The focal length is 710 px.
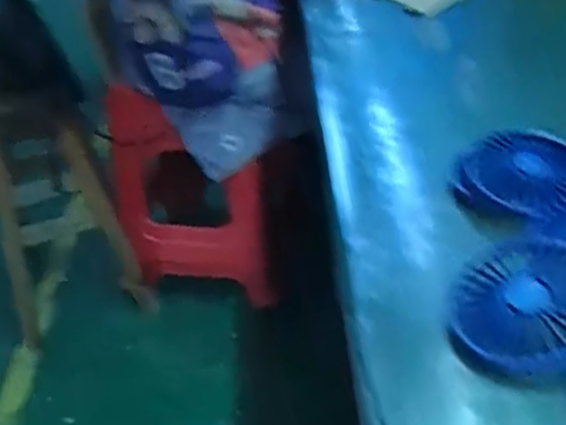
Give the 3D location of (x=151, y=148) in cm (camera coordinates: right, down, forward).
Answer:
(-22.1, -10.8, 120.7)

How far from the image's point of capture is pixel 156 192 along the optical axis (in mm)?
1291

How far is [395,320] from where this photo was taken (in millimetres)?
435

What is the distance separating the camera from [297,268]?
4.612 feet

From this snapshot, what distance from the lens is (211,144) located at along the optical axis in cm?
124.4

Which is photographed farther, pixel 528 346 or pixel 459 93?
pixel 459 93

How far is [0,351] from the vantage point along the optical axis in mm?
1440

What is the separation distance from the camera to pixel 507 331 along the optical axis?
393mm

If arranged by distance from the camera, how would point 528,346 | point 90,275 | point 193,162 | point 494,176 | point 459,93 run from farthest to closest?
point 90,275 → point 193,162 → point 459,93 → point 494,176 → point 528,346

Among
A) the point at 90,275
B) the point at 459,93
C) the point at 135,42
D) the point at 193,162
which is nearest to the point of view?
the point at 459,93

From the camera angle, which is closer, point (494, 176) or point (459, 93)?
point (494, 176)

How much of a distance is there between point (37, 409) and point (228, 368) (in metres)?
0.391

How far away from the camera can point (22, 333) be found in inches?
55.28

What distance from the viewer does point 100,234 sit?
133.8 cm

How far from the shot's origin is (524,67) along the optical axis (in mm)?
739

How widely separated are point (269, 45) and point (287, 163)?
0.210m

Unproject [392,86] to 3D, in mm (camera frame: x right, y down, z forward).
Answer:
(134, -153, 881)

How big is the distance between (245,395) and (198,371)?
11.6cm

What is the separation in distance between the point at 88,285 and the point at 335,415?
1.808 feet

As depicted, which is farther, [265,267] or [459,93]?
[265,267]

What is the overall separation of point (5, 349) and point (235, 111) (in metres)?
0.687

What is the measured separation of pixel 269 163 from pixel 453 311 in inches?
35.52

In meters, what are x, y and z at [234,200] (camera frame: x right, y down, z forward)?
(-0.091, -0.022, 1.334)
